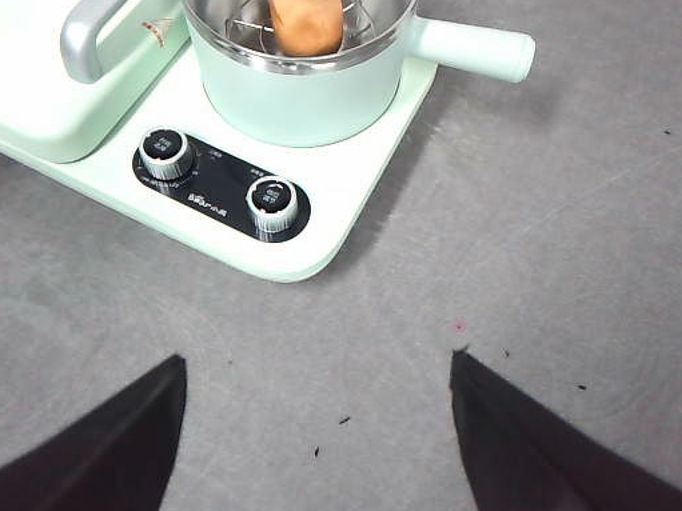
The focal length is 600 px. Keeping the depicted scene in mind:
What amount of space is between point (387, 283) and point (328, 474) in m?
0.139

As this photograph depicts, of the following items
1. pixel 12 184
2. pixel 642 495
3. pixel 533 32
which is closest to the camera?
pixel 642 495

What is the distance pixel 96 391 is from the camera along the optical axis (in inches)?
15.98

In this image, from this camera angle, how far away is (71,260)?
445mm

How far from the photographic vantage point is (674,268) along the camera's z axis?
0.466 m

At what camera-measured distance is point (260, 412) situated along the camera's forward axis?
405mm

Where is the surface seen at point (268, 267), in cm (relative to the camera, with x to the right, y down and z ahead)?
(-4.7, 0.8, 39.3)

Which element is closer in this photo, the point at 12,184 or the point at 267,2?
the point at 267,2

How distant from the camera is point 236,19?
429 mm

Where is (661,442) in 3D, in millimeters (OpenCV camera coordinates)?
(210, 123, 412)

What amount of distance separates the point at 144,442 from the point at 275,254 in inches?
11.71

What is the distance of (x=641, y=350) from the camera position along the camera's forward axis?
0.438 metres

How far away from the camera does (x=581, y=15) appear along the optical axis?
22.52 inches

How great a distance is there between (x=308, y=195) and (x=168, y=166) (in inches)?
3.79

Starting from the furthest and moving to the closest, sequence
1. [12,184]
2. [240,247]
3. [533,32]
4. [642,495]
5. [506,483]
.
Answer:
1. [533,32]
2. [12,184]
3. [240,247]
4. [506,483]
5. [642,495]

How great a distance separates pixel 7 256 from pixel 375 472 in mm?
308

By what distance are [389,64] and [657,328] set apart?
268 mm

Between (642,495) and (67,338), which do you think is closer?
(642,495)

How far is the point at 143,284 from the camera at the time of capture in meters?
0.439

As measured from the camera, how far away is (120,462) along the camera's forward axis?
90 millimetres

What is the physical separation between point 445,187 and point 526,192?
0.212ft

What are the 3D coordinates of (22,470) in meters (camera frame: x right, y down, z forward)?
(-0.042, 0.028, 0.079)

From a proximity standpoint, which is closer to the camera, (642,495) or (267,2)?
(642,495)
